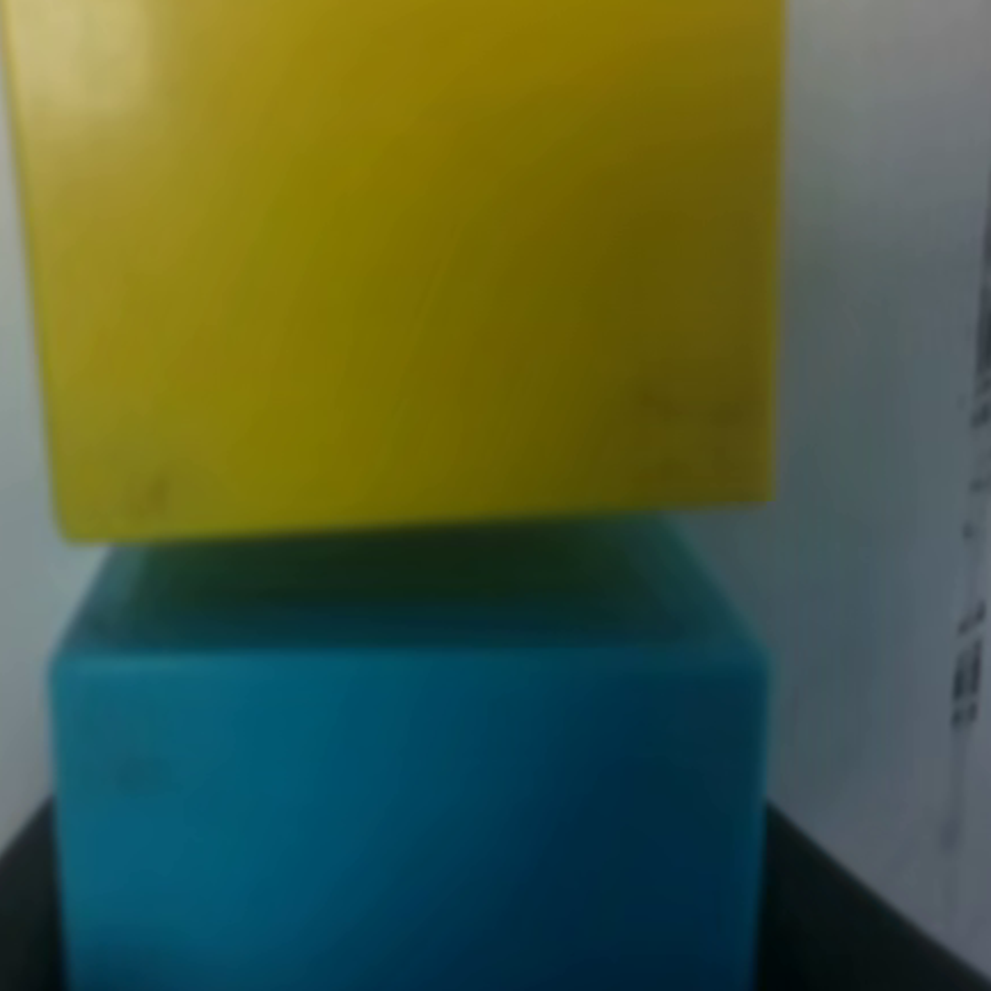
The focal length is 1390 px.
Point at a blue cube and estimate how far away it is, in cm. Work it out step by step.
Location: (408, 811)
Edge pixels: (56, 765), (763, 765)
Size in the image = 763 - 56 = 707 px
Actual size: about 4.2 cm
Distance from the camera = focal length * actual size / size in the image = 1390 * 4.2 / 707 = 8.3 cm
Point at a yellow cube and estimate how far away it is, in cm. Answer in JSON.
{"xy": [397, 216], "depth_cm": 7.3}
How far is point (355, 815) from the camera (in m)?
0.084
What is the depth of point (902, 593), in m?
0.116
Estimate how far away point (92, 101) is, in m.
0.072
